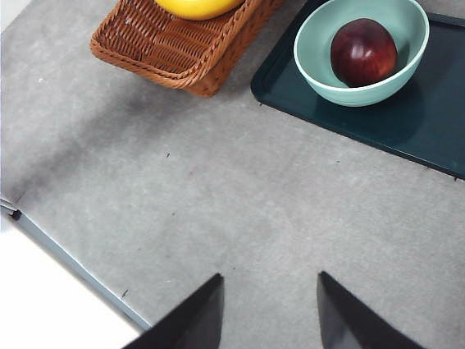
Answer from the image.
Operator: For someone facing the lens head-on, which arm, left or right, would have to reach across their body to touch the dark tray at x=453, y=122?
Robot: right
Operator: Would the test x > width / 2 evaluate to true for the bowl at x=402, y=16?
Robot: yes
